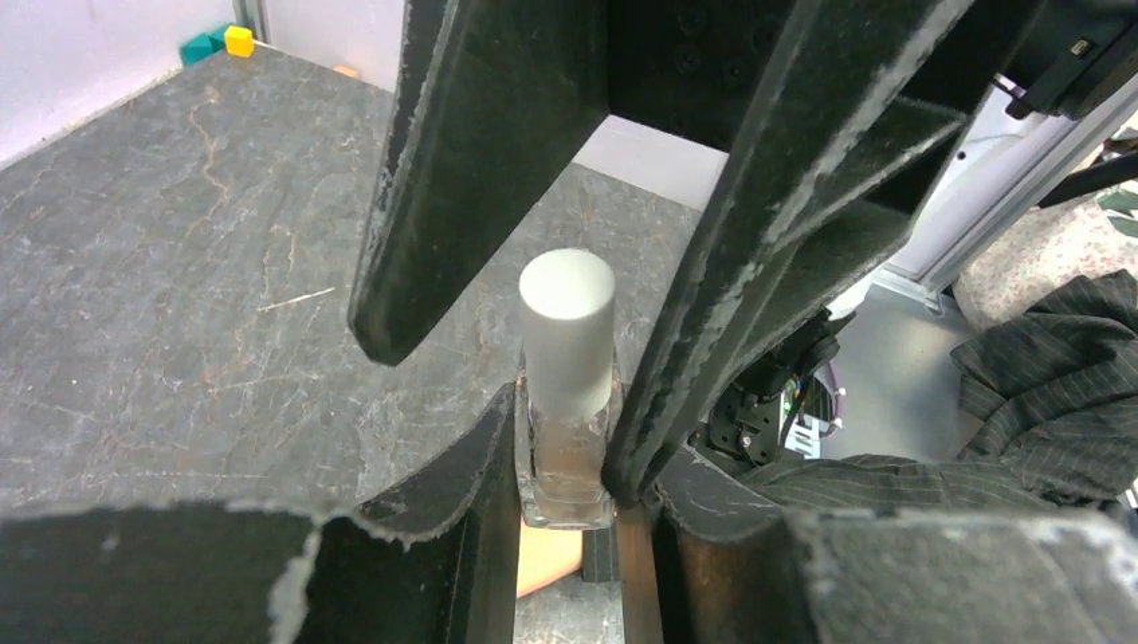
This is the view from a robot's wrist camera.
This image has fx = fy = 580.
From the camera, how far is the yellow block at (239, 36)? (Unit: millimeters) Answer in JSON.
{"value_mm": 740}
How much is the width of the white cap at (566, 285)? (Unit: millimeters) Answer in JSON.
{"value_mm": 14}
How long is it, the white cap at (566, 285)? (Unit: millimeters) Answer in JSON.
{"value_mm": 30}
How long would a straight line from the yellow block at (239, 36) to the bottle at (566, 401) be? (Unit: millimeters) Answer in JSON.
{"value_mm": 863}
